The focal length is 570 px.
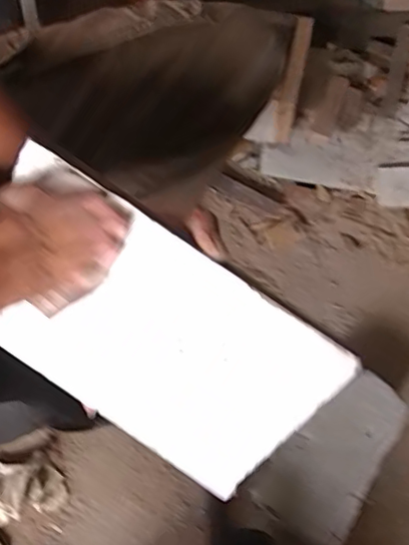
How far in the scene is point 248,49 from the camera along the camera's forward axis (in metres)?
0.521

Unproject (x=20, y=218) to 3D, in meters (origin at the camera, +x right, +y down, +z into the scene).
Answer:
(-0.110, -0.032, 0.331)

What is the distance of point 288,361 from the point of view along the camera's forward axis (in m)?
0.366

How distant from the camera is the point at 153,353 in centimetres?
38.6

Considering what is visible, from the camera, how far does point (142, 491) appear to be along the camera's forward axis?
68.9 centimetres

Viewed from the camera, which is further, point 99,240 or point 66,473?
point 66,473

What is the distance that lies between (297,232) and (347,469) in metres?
0.319

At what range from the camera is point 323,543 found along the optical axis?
0.654 m

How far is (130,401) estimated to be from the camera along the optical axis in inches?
15.81

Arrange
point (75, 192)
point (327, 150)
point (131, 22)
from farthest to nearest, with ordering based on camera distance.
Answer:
point (327, 150) → point (131, 22) → point (75, 192)

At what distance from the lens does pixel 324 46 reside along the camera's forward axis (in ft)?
2.875

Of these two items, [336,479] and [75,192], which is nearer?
[75,192]

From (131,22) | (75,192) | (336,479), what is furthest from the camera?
(336,479)

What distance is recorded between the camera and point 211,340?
1.234 ft

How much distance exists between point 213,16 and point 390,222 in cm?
42.8

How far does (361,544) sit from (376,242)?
39.6cm

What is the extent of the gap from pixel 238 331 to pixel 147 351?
6.5 centimetres

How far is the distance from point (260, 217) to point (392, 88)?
0.280 meters

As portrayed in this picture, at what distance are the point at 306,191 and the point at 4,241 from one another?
0.568m

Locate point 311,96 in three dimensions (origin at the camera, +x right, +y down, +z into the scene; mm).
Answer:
(147, -246, 841)

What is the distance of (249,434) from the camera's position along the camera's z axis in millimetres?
392

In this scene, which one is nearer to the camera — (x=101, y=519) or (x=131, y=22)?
(x=131, y=22)

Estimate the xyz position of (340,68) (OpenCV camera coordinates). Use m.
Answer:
(0.190, -0.289, 0.858)
